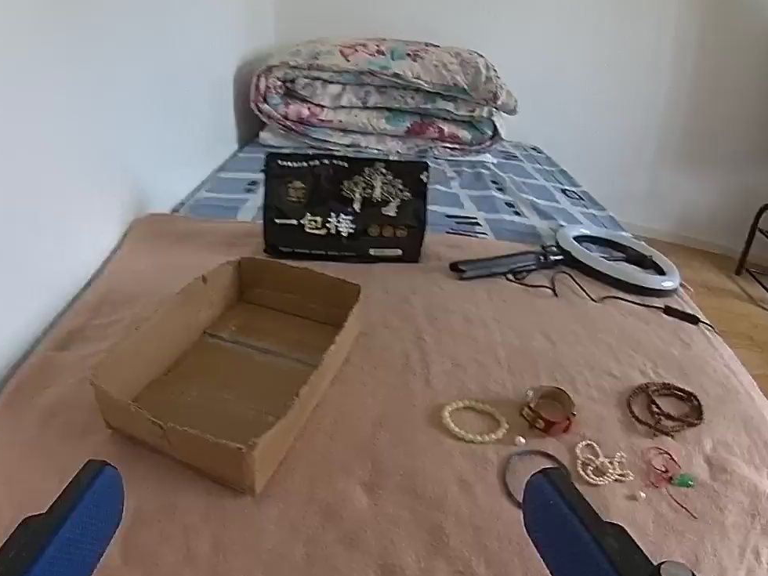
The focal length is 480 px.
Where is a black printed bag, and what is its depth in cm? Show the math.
Position in the image: (346, 216)
Edges: (262, 203), (426, 211)
Size in the image = √((426 − 262)² + (211 − 203)²) = 164 px
Physical size ≈ 23.1 cm
Distance from the camera = focal length × physical size / size in the image = 480 × 23.1 / 164 = 67.6 cm
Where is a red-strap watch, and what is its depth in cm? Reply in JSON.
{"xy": [548, 411], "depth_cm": 44.7}
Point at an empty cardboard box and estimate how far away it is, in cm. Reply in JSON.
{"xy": [231, 369], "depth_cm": 48.1}
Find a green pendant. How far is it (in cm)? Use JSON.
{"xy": [674, 475], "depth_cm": 36.8}
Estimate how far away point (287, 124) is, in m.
1.24
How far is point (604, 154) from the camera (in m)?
1.59
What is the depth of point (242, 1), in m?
1.11
